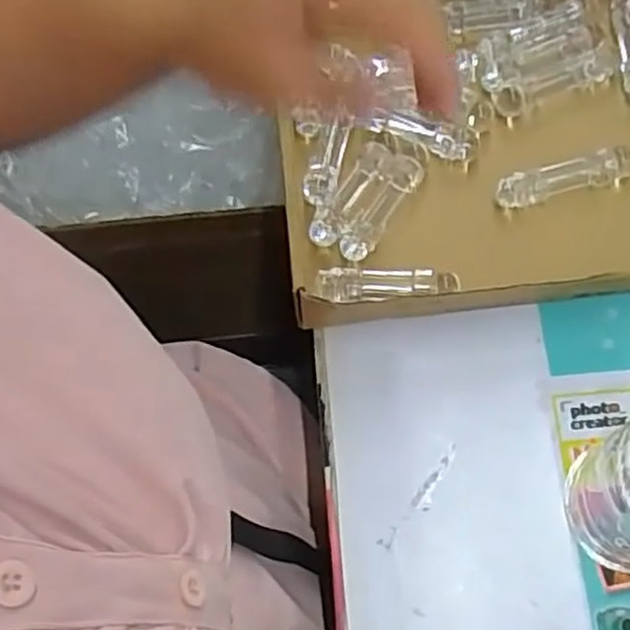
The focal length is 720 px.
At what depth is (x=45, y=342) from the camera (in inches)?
10.95

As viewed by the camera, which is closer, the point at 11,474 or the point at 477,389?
the point at 11,474

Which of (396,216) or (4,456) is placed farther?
(396,216)

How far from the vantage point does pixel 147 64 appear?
353mm

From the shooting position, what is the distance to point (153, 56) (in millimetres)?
346

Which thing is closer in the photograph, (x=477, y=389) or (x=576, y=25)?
(x=477, y=389)

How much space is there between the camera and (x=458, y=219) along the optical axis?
52.5 cm

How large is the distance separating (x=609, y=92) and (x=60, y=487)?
1.558ft

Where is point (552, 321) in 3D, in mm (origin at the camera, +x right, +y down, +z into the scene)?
(158, 5, 477)

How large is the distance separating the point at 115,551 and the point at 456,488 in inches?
9.46

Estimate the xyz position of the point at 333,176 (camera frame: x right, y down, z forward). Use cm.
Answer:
(1.3, -9.3, 51.2)

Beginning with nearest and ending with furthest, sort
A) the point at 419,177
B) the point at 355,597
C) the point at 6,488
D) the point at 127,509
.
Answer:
the point at 6,488 < the point at 127,509 < the point at 355,597 < the point at 419,177

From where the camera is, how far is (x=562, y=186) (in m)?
0.500

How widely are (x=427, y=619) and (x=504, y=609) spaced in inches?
1.79

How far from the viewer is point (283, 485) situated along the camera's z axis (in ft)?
1.718

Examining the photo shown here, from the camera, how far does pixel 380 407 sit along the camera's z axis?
45.8cm

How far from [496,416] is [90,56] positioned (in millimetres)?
301

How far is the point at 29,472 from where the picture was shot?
0.809 ft

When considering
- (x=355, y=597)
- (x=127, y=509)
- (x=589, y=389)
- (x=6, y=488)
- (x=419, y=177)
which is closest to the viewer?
(x=6, y=488)

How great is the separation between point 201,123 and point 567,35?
35.8cm

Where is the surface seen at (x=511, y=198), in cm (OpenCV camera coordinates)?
(13.5, -7.8, 50.2)

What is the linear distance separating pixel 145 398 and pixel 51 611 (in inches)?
3.79

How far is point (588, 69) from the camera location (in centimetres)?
53.8
